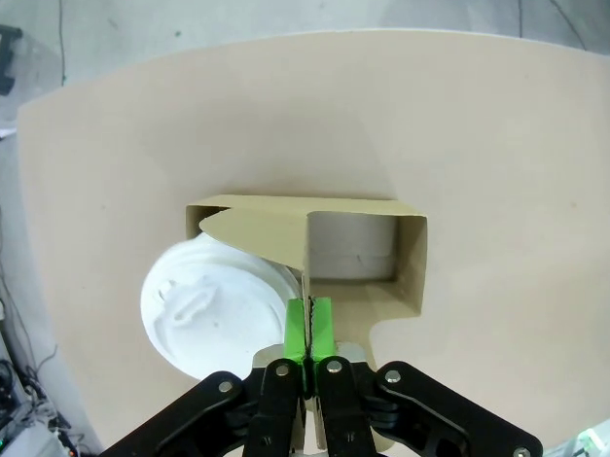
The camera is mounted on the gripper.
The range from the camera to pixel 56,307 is 355 millimetres.
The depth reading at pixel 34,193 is 333 millimetres.
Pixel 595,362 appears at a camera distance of 387 millimetres.
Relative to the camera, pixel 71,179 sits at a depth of 332 millimetres.
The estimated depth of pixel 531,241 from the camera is 352 millimetres.
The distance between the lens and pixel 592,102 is 324 millimetres.
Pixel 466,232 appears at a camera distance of 348 millimetres.
